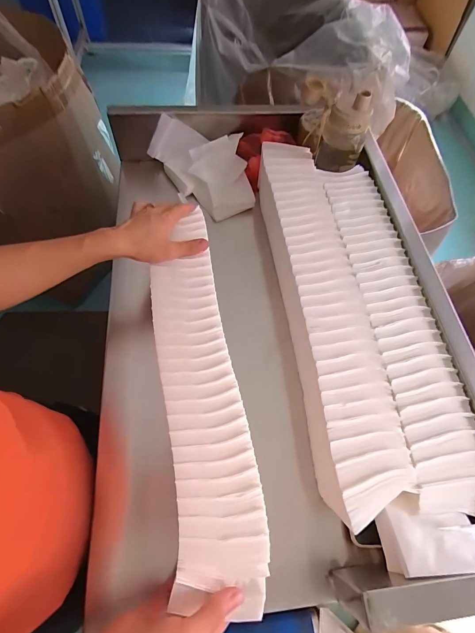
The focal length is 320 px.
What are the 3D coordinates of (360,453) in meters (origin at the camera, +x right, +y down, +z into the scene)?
(0.146, 0.164, 0.365)

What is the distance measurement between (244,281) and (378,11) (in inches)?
30.31

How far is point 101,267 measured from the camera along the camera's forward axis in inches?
46.11

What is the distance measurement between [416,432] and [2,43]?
173.6cm

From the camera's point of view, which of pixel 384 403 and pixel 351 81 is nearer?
pixel 384 403

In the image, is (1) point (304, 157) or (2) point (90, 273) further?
(2) point (90, 273)

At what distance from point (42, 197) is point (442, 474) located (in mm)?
1401

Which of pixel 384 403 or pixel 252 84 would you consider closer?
pixel 384 403

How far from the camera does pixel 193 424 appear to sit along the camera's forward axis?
372mm

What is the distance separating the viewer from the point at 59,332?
104.3 centimetres

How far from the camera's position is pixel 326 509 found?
1.350 ft

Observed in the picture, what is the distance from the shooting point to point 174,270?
19.02 inches

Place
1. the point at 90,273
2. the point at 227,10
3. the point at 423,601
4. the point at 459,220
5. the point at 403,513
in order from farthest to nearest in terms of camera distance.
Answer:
the point at 459,220
the point at 90,273
the point at 227,10
the point at 403,513
the point at 423,601

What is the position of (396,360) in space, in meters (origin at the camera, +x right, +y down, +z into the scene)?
(0.216, 0.061, 0.428)

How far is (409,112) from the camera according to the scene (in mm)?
1247

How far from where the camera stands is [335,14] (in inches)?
33.89

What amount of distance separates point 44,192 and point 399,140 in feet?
4.532

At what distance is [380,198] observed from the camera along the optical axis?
586mm

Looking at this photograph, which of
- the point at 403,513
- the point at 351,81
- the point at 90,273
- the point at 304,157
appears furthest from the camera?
the point at 90,273

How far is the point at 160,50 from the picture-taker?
1862 mm

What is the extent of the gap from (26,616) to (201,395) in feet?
0.925

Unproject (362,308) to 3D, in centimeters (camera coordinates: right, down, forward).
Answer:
(18.3, -1.0, 46.5)

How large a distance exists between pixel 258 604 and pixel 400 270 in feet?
1.558
